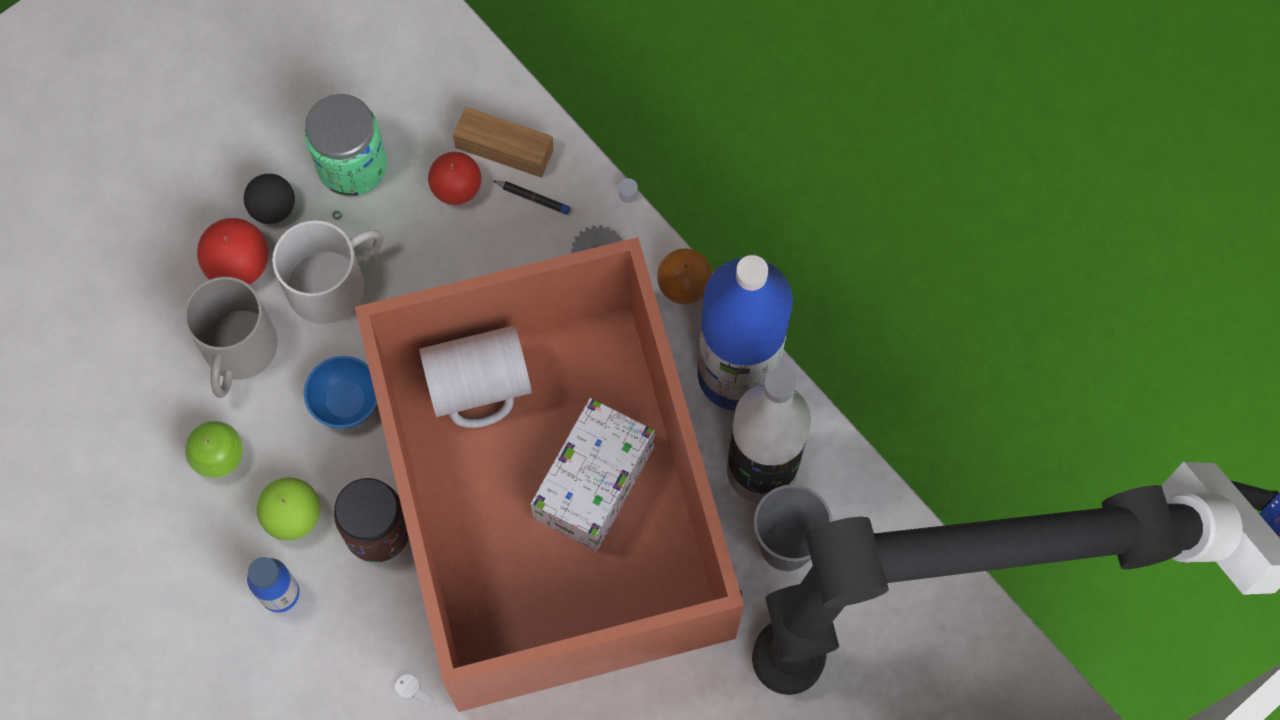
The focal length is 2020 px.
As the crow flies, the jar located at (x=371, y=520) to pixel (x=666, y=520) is 0.3 m.
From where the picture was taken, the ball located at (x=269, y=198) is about 2.2 m away.
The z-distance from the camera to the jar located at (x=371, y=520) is 2.1 m.
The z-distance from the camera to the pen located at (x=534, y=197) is 2.3 m.
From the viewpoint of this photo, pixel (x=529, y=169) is 2.3 m away.
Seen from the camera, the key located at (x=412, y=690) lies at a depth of 2.1 m.
